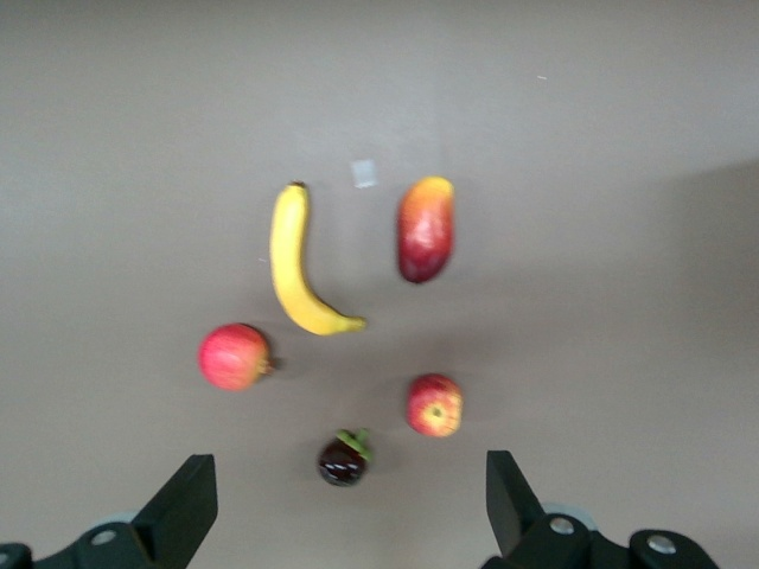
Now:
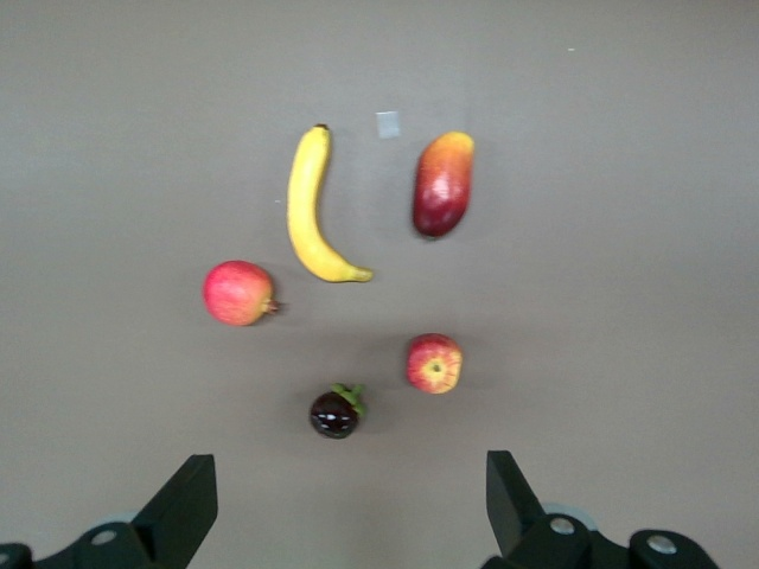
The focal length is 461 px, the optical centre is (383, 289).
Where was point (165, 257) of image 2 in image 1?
[157, 326]
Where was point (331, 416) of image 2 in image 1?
[339, 466]
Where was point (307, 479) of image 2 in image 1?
[322, 523]
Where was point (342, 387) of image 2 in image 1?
[346, 433]
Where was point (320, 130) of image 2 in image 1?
[297, 189]
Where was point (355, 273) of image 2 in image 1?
[347, 324]
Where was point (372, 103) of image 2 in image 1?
[346, 153]
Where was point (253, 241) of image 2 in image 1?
[242, 301]
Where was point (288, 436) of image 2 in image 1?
[299, 485]
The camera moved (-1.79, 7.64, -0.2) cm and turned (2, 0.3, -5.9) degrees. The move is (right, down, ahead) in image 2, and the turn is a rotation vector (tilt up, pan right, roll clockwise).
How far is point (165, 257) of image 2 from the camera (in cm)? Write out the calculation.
In image 1: (157, 326)
Lens distortion: small
Corrected for the turn = (157, 326) rotated by (-2, -0.3, 5.9) degrees = (150, 319)
Shift in y = 319 - 257 = 62 px
Pixels from centre = 319 - 289 = 30 px
Depth = (focal length × move down - pixels from centre × move ahead) / shift = (461 × 7.64 - 30 × (-0.2)) / 62 = (3522.04 - (-6)) / 62 = 3528.04 / 62 = 56.9 cm
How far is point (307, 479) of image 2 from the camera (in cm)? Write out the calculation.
In image 1: (322, 523)
Lens distortion: small
Corrected for the turn = (322, 523) rotated by (-2, -0.3, 5.9) degrees = (293, 536)
Shift in y = 536 - 479 = 57 px
Pixels from centre = 536 - 289 = 247 px
Depth = (focal length × move down - pixels from centre × move ahead) / shift = (461 × 7.64 - 247 × (-0.2)) / 57 = (3522.04 - (-49.4)) / 57 = 3571.44 / 57 = 62.7 cm
